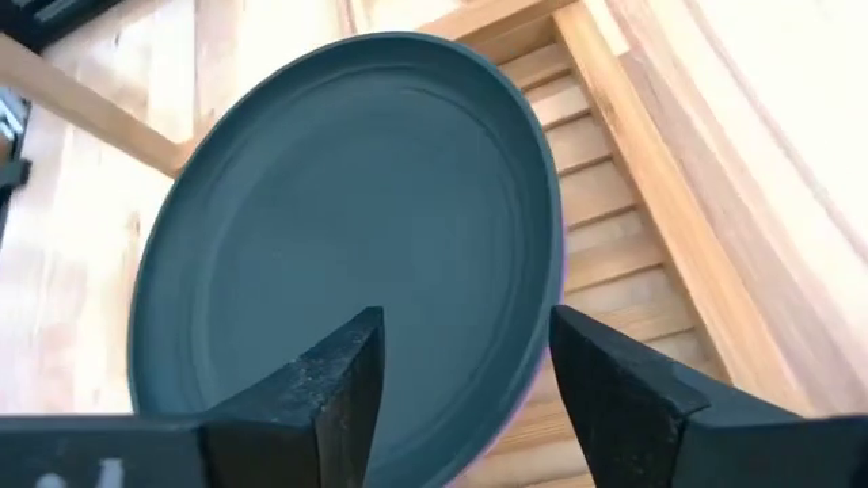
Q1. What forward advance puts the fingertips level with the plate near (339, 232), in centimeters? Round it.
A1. It's 9 cm.

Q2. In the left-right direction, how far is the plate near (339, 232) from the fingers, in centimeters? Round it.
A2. For the plate near (339, 232): 5 cm to the left.

